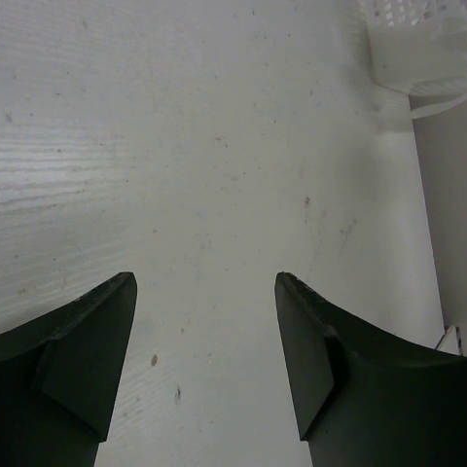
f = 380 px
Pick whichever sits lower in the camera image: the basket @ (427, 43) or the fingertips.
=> The fingertips.
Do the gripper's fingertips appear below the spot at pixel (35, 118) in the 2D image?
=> Yes.
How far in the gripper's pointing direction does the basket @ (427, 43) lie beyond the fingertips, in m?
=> 0.351 m.
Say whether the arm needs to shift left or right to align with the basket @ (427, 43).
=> Right.
